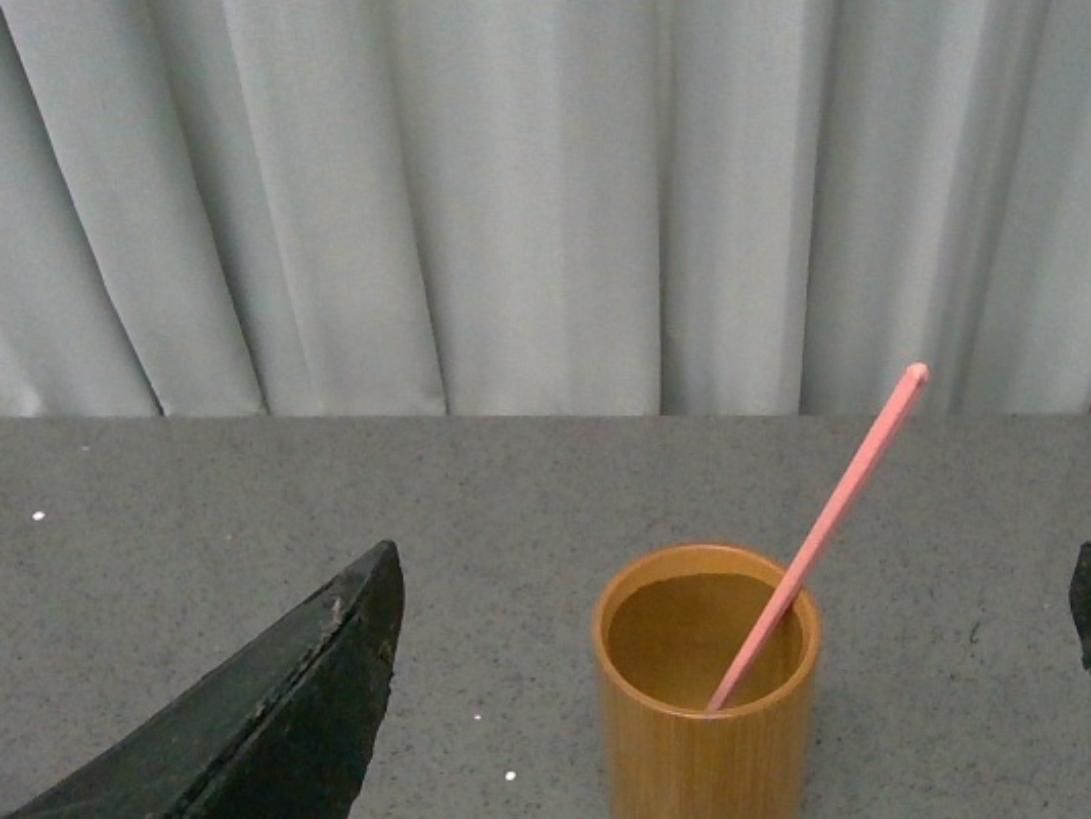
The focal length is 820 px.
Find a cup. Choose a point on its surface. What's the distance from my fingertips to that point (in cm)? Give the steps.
Where the fingertips would meet: pixel (715, 563), depth ≈ 10.0 cm
Cup: pixel (703, 781), depth ≈ 27.9 cm
Ahead = object depth − fingertip depth = 27.9 − 10.0 = 17.9 cm
Right of the fingertips ≈ 1.0 cm
Down from the fingertips ≈ 11.5 cm
Total distance = √(ahead² + right² + down²) = √(17.9² + 1.0² + 11.5²) = 21.3 cm
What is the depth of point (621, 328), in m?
0.605
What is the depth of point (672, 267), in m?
0.623
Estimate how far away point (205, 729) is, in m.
0.068
